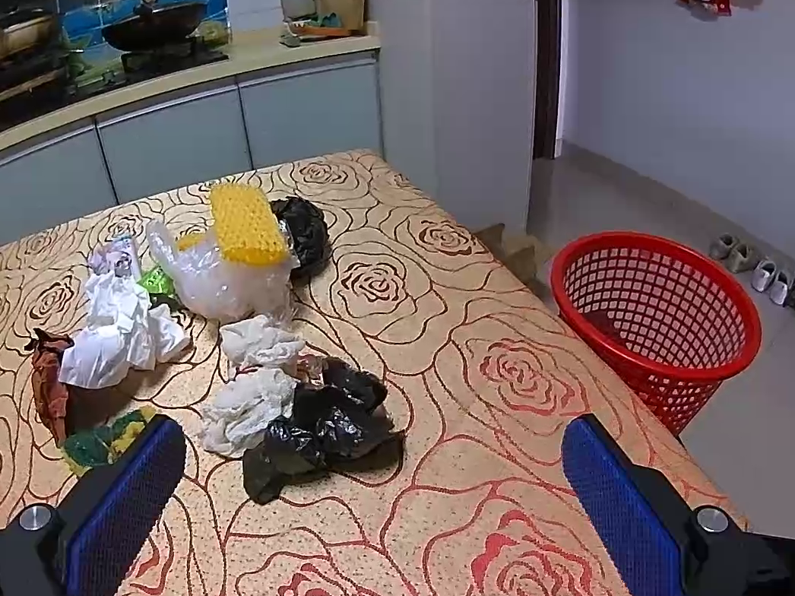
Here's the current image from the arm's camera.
(1) Tell me which way the white cloth @ (238, 416) should move sideways to be centred in the frame.
Solution: Right
(2) Would the trash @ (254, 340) turn out narrow enough for fingers spreading to 70 millimeters?
Solution: Yes
(3) Does the trash need moving right or left to be centred horizontally in the frame?
Solution: Right
